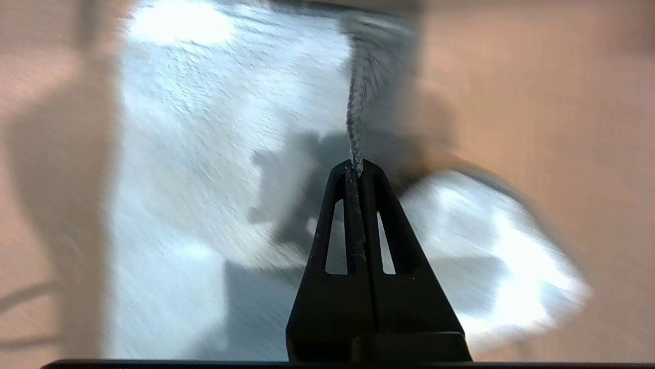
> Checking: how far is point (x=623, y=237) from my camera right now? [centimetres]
15.4 centimetres
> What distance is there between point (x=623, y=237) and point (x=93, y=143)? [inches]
9.1 inches
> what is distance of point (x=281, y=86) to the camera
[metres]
0.132 metres
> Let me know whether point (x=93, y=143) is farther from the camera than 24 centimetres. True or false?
False
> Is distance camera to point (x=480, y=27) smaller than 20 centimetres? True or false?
True
